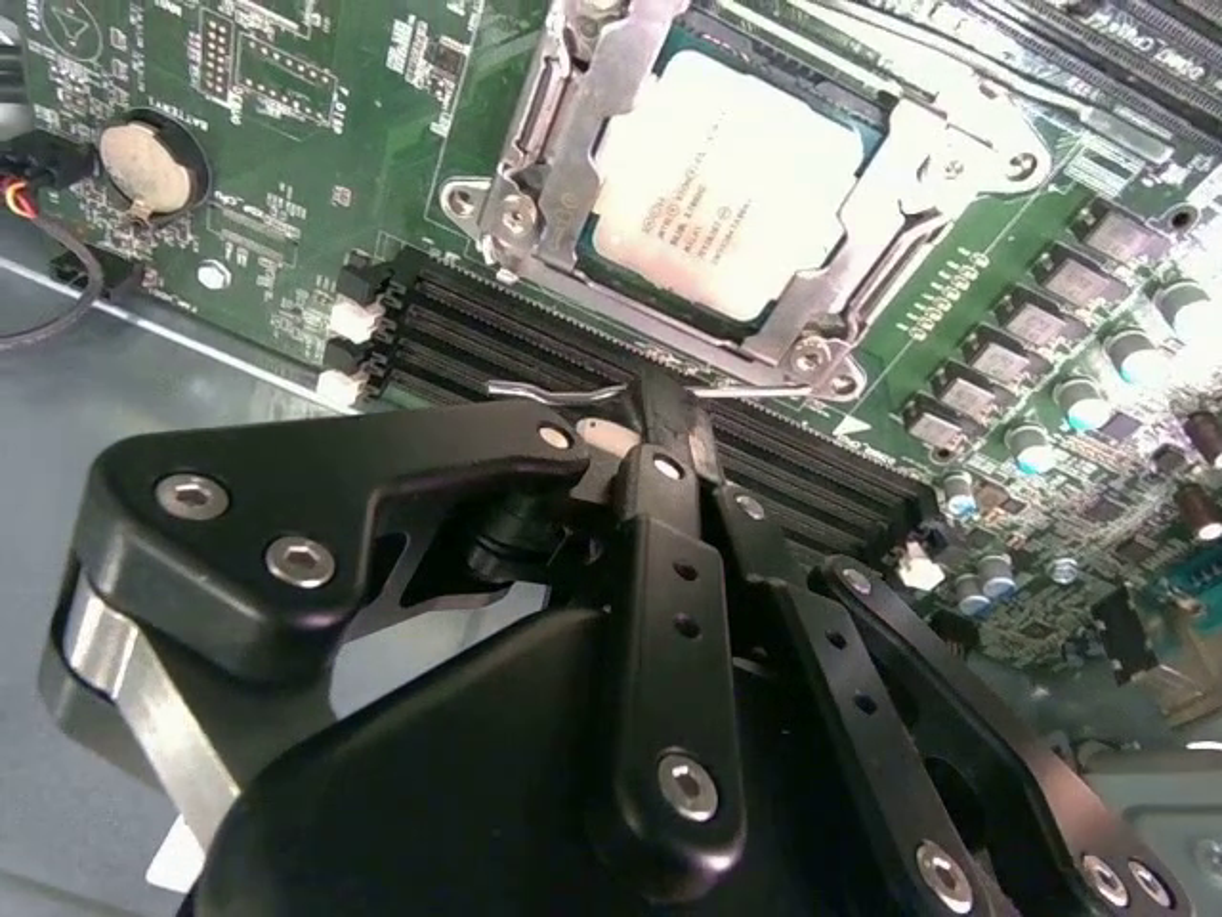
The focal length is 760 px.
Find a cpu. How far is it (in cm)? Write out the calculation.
Position in the image: (736, 182)
Edges: (606, 138), (837, 239)
Apparent size = √((837 − 606)² + (239 − 138)²) = 252 px
Real size ≈ 4.9 cm
Depth = focal length × real size ÷ apparent size = 760 × 4.9 ÷ 252 = 14.8 cm
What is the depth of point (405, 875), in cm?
5.5
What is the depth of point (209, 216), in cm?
17.7
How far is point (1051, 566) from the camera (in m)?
0.201
